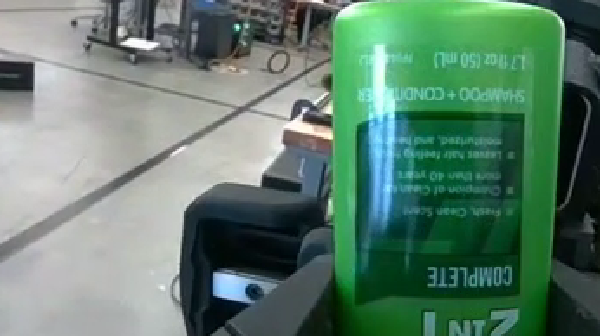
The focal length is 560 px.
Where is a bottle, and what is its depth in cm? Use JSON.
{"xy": [446, 61], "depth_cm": 8.3}
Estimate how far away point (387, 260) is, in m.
0.088
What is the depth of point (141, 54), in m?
5.468
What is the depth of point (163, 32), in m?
5.712
